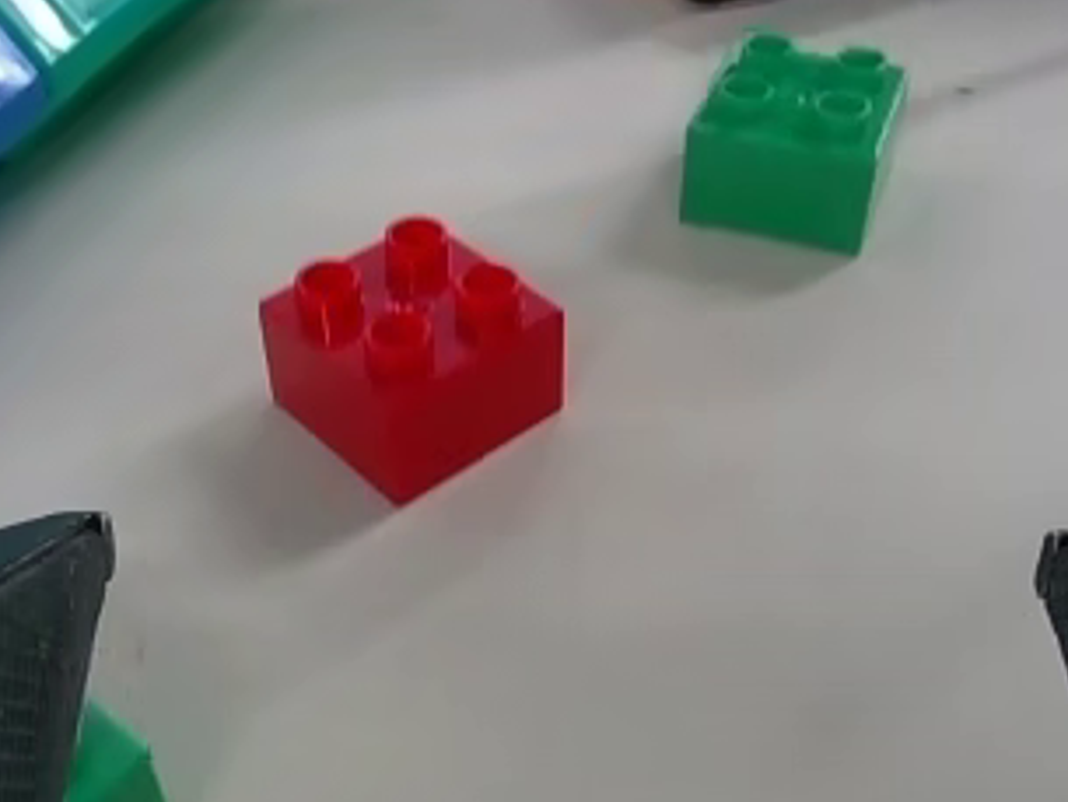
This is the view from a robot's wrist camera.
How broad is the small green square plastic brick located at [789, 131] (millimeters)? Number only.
32
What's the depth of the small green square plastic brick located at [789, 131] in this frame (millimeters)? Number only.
228
